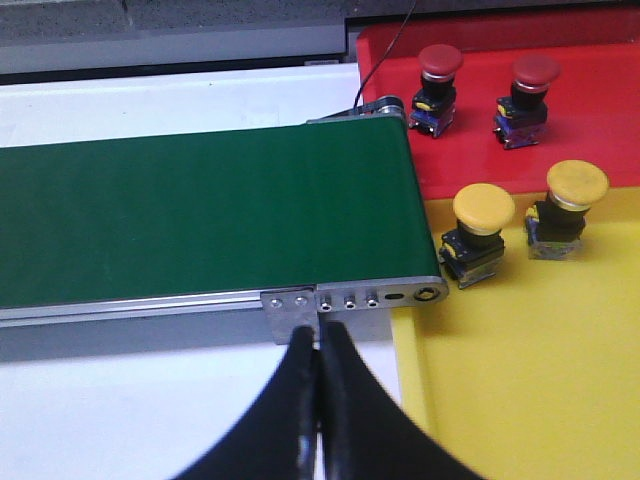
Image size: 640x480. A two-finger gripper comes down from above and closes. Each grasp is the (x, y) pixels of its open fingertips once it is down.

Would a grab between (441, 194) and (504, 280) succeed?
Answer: Yes

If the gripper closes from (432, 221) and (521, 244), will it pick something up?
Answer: Yes

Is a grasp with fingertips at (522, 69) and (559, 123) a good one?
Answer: Yes

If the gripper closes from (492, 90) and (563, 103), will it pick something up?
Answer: Yes

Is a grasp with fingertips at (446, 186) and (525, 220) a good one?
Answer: No

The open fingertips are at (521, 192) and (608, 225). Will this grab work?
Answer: Yes

